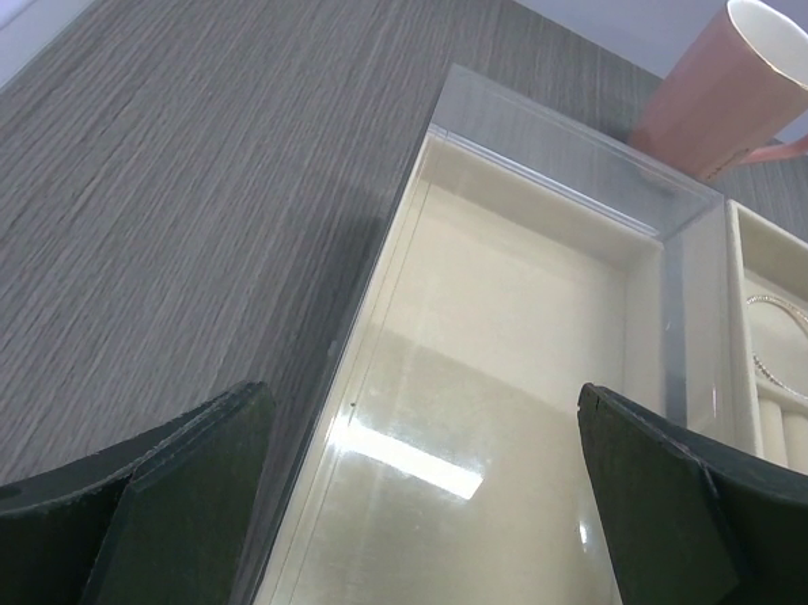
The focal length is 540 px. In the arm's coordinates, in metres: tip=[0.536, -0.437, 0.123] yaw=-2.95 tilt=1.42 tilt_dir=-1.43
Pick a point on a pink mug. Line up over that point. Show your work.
Pink mug: at (753, 71)
Going straight down, the gripper lands at: (374, 457)
Gap right in the image ≈ 0.197 m
Gap up in the image ≈ 0.226 m
Image right, in the arm's axes = (cos(yaw), sin(yaw)) = (cos(-2.95), sin(-2.95)) = (-0.982, -0.190)
Image up, in the arm's axes = (-sin(yaw), cos(yaw)) = (0.190, -0.982)
Move = gap right × image right + gap up × image up = 0.197 × (-0.982, -0.190) + 0.226 × (0.190, -0.982) = (-0.151, -0.259) m
Goal = tip + move = (0.536, -0.437) + (-0.151, -0.259) = (0.385, -0.696) m
Distance to move = √((-0.151)² + (-0.259)²) = 0.300 m
Lined up to begin with (within 0.02 m)? 0.300 ≥ 0.02, so no
